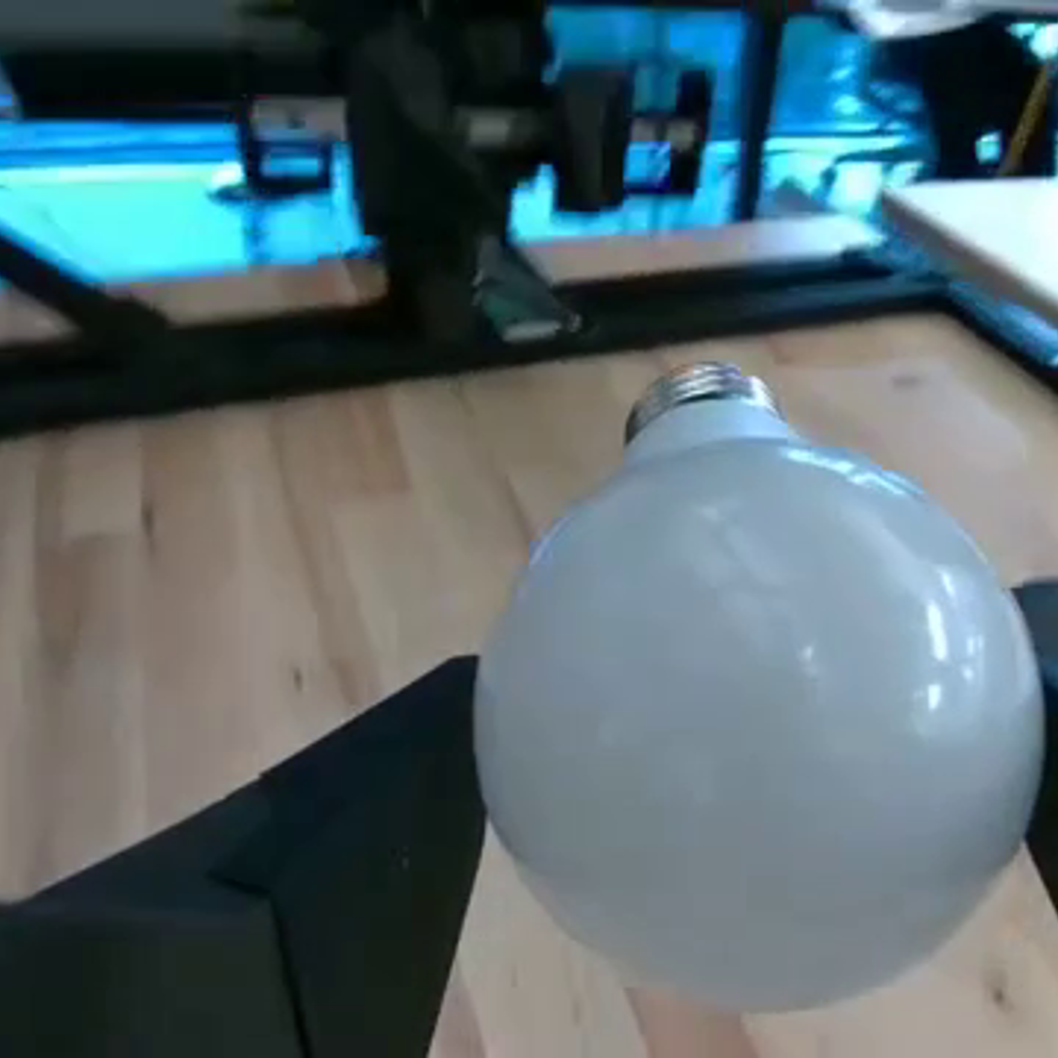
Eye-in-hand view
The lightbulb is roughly 5.2 cm across.
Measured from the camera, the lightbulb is 8.0 cm away.
